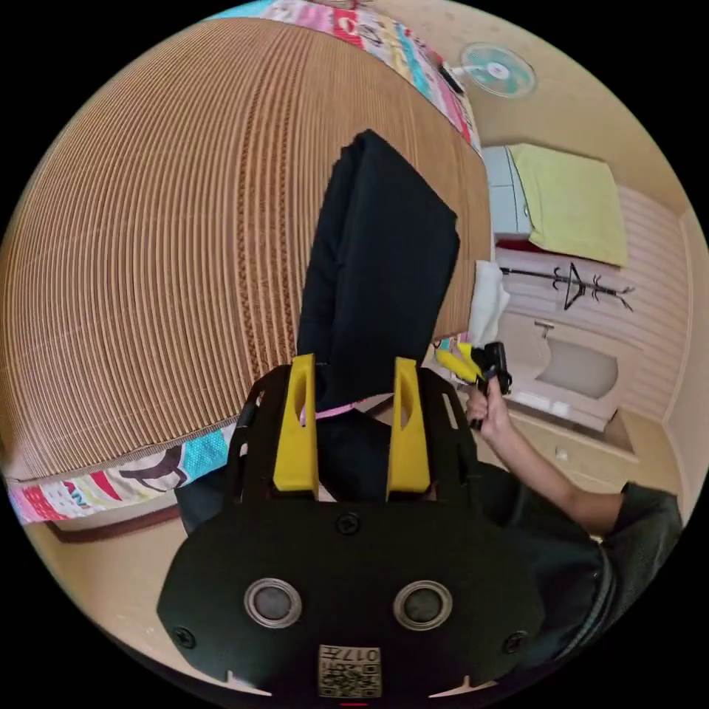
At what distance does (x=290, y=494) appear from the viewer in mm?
61

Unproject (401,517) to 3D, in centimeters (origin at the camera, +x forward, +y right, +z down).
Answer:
(4.8, 1.2, 4.3)

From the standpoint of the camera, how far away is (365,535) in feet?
0.143

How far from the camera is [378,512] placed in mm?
49

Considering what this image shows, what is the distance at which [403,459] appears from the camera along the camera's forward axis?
0.231 ft

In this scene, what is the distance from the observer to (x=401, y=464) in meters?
0.069

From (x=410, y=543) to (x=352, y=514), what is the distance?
18 mm

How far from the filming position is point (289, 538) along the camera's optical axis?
0.137ft

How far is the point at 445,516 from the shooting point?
4.7 cm

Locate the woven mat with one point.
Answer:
[148, 258]

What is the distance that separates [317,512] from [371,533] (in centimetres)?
1.6

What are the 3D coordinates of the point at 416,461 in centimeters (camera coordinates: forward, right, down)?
(7.0, 2.1, 3.7)

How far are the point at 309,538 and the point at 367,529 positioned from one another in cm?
1.5

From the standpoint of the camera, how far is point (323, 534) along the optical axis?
0.142ft
